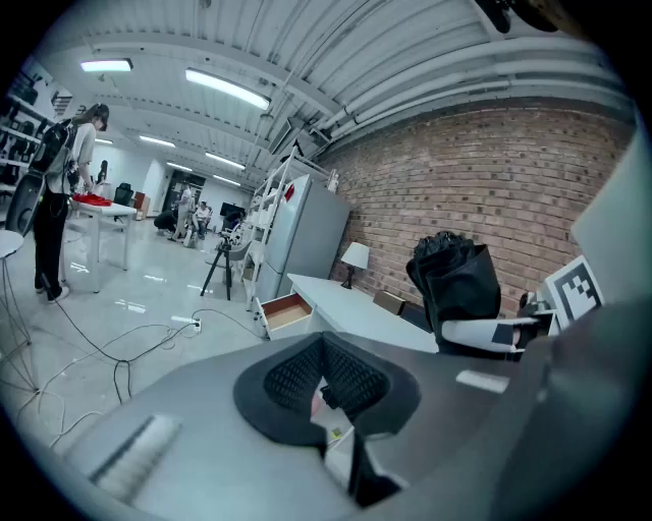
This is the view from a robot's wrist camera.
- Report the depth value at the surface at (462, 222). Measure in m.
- 0.75 metres
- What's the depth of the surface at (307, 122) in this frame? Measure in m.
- 2.04 metres
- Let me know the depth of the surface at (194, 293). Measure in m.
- 1.54 metres
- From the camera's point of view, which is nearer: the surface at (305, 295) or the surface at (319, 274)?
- The surface at (305, 295)
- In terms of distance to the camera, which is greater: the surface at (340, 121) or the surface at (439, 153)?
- The surface at (340, 121)
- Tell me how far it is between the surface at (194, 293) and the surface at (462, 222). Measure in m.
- 2.66 metres
